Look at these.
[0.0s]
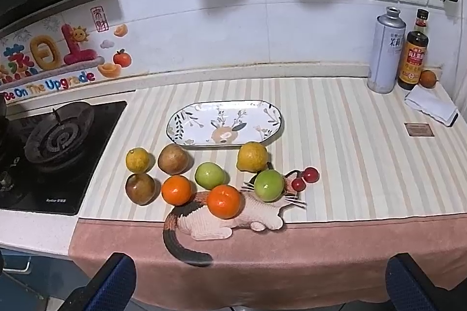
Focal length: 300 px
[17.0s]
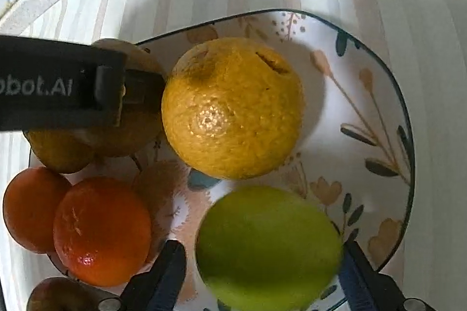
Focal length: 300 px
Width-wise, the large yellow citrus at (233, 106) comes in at 54 mm.
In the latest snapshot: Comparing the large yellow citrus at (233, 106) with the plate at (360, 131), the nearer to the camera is the large yellow citrus.
